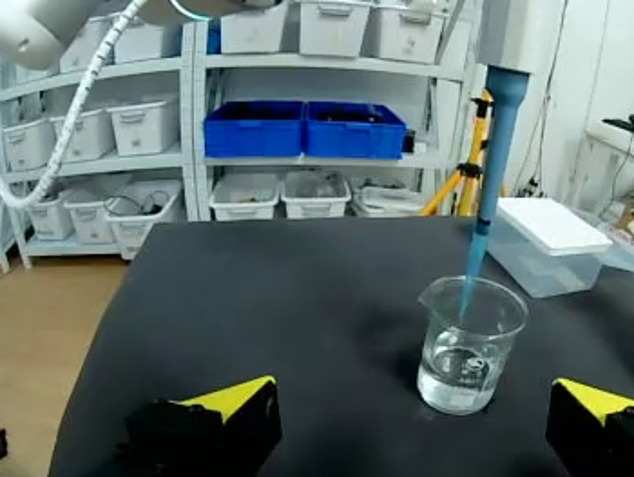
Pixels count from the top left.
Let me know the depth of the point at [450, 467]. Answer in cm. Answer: The depth is 19.9 centimeters.
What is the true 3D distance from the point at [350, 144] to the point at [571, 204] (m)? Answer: approx 1.752 meters
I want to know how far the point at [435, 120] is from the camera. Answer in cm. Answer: Around 196.4 centimeters.
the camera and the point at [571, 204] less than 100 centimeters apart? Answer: No
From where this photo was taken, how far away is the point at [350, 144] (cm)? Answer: Roughly 153.6 centimeters.
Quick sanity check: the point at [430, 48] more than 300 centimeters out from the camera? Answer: No
